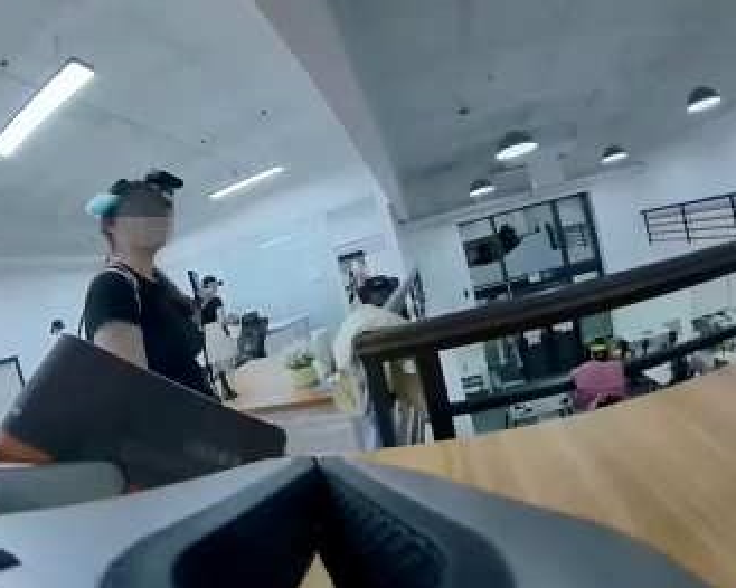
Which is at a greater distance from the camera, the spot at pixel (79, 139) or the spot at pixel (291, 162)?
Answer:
The spot at pixel (291, 162).
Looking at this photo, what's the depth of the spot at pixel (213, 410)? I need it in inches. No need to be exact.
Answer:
7 inches.
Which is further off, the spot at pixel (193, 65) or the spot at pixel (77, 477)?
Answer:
The spot at pixel (193, 65).
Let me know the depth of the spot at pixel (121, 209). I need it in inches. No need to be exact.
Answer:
29 inches.
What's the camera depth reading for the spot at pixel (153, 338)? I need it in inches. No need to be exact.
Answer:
30 inches.
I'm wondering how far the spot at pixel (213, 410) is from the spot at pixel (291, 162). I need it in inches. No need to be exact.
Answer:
219 inches.
